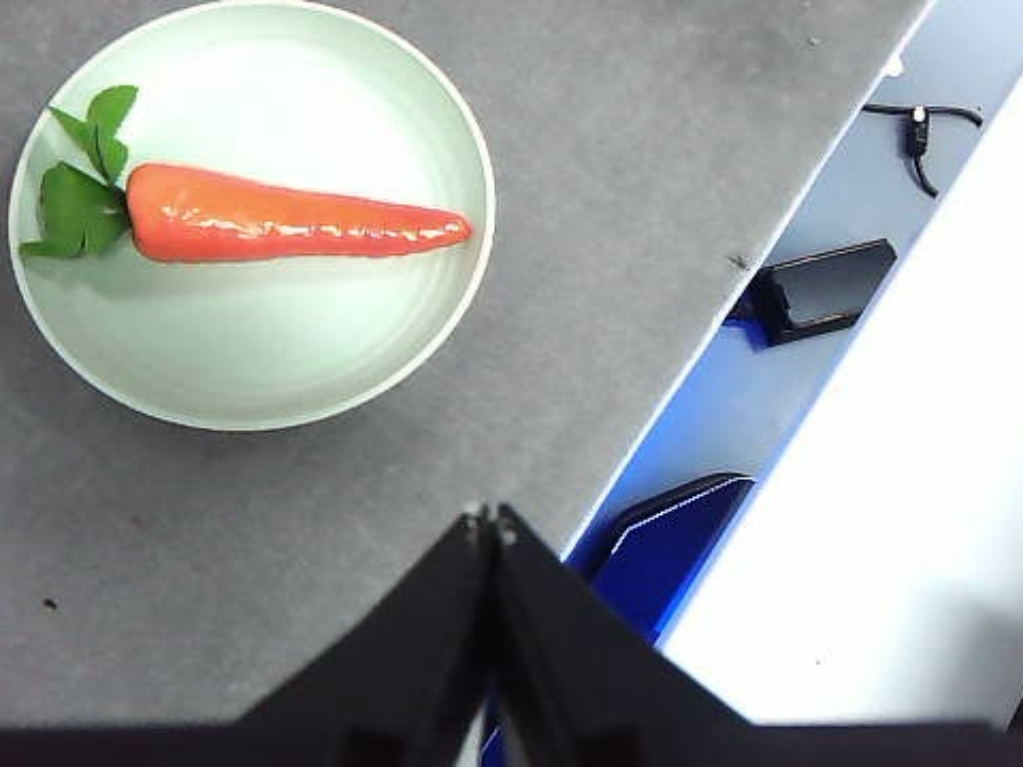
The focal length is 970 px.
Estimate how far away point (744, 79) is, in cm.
47.3
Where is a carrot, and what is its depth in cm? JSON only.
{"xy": [293, 218], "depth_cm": 41.0}
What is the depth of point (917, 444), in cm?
41.2
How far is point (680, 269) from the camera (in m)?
0.438
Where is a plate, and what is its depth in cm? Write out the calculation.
Position in the image: (293, 344)
Opposite edges: (251, 1), (251, 429)
Size in the image = 429 - 1 = 428 px
Real size ~ 19.5 cm
Distance from the camera = focal length * real size / size in the image = 970 * 19.5 / 428 = 44.2 cm
